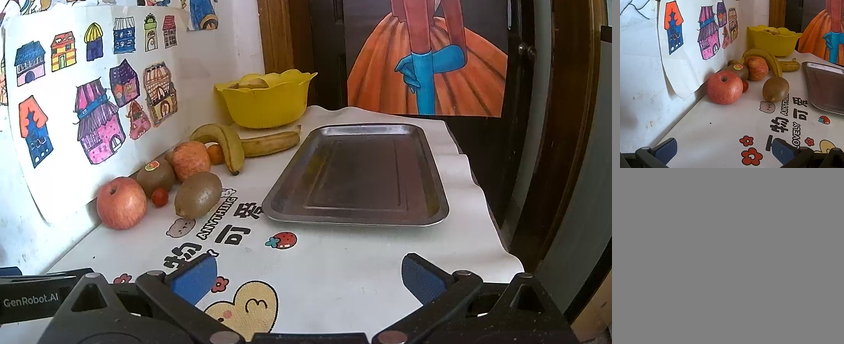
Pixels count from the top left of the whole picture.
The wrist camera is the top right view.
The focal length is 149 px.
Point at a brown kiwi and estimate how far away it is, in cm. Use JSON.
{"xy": [775, 89], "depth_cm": 28.6}
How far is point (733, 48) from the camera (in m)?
0.423
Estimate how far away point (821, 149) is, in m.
0.201
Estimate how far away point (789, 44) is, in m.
0.477
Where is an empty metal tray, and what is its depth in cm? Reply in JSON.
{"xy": [836, 88], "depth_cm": 35.1}
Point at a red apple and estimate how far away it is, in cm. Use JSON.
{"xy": [724, 89], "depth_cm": 27.1}
